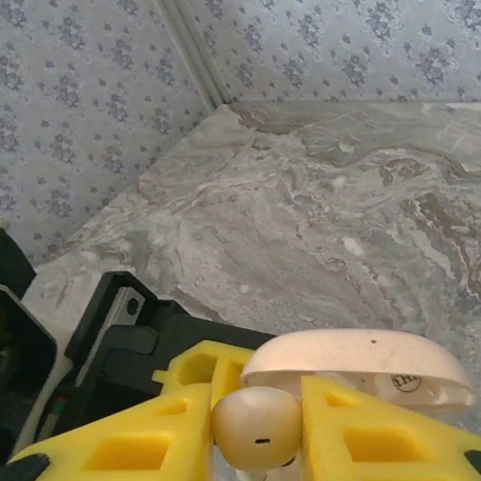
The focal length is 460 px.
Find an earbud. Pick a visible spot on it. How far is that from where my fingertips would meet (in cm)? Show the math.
Where the fingertips would meet: at (257, 403), depth: about 9.4 cm
Earbud: at (256, 424), depth: about 8.0 cm
Forward = object depth - fingertip depth = 8.0 - 9.4 = -1.4 cm
Right of the fingertips: about 0.0 cm
Down from the fingertips: about -0.2 cm
Straight-line distance = sqrt(forward^2 + right^2 + down^2) = sqrt((-1.4)^2 + 0.0^2 + (-0.2)^2) = 1.4 cm
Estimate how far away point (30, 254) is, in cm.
69.9
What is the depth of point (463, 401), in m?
0.09
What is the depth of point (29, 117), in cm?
66.5
